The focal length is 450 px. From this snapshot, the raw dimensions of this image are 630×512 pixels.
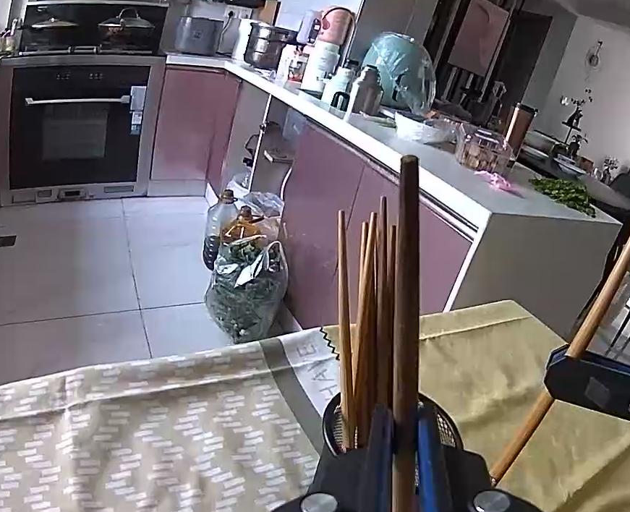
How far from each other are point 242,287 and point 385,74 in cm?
97.8

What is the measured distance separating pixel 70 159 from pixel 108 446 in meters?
2.255

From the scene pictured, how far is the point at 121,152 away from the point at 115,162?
0.207 ft

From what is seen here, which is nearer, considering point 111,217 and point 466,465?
point 466,465

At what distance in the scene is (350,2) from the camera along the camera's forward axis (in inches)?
68.65

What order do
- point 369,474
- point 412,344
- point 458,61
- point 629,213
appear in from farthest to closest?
point 458,61
point 629,213
point 412,344
point 369,474

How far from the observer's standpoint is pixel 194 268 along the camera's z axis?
74.88 inches

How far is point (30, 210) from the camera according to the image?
204.8 cm

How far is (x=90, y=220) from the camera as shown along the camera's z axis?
6.851 ft

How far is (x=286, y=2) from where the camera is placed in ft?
7.697

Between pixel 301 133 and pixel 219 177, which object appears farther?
pixel 219 177

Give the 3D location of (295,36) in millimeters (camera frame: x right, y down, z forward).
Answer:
(-134, -1057, 1974)

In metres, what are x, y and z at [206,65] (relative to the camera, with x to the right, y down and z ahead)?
(-0.603, -0.999, 2.157)

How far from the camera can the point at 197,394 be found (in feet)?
1.216

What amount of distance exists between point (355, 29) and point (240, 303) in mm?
1214

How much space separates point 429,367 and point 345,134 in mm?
851

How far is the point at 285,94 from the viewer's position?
1.528 metres

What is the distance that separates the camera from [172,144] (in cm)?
235.6

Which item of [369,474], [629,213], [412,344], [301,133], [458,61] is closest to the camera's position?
[369,474]

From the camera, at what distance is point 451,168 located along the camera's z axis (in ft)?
3.276

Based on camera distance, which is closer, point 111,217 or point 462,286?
point 462,286

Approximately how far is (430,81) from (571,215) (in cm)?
101.8

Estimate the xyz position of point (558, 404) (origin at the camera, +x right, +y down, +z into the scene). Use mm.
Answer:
(282, 173, 444)
